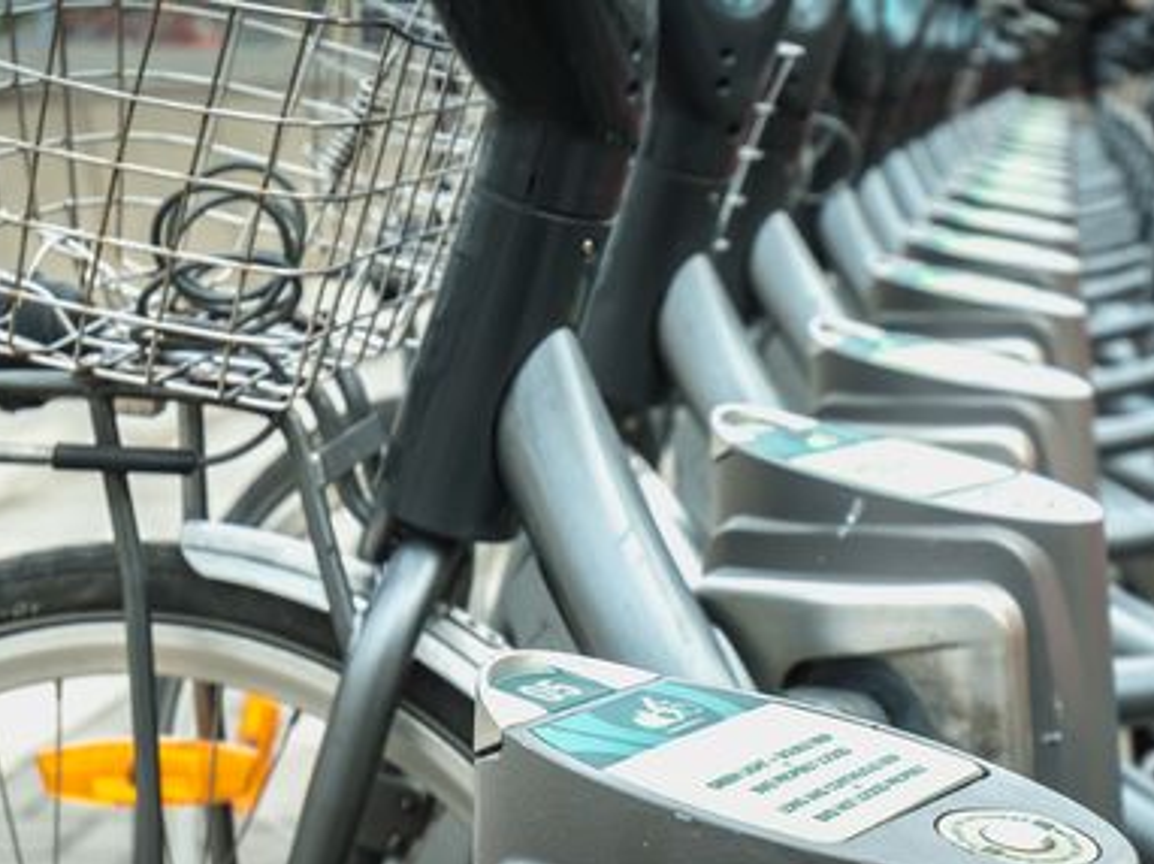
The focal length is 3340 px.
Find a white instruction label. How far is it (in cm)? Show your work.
Location: (799, 771)
Edges: (608, 768), (980, 774)
Size in the image = sqrt((980 - 608)^2 + (774 - 768)^2) = 372 px
Physical size: about 16.4 cm
Distance = focal length * physical size / size in the image = 3340 * 16.4 / 372 = 147.2 cm
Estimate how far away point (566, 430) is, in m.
1.82
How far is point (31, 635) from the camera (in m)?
1.84
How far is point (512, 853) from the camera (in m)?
1.45
